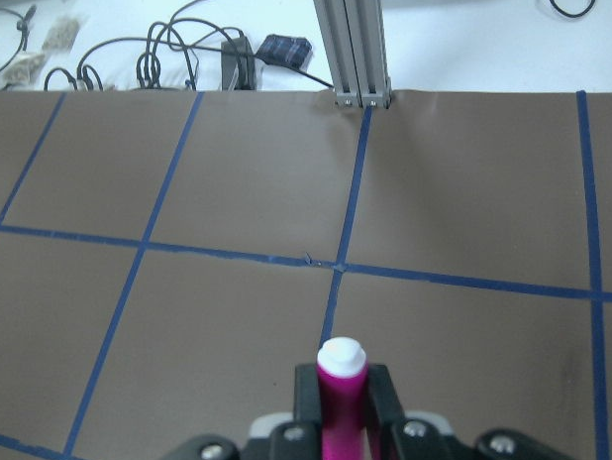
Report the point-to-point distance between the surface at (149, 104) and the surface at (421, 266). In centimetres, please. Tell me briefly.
roughly 45.7 cm
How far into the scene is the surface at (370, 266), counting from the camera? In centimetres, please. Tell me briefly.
Somewhere near 48.7 cm.
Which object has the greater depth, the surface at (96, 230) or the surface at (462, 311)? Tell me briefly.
The surface at (96, 230) is deeper.
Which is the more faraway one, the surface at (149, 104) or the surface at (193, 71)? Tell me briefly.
The surface at (193, 71) lies farther out.
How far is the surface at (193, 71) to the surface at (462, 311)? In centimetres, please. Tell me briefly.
Straight line: 59.2 cm.
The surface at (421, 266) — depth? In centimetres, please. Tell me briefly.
The depth is 47.5 cm.
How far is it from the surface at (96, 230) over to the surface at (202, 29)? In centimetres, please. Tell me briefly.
About 43.7 cm apart.
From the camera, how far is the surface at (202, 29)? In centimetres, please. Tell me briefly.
The camera is 82.4 cm from the surface at (202, 29).
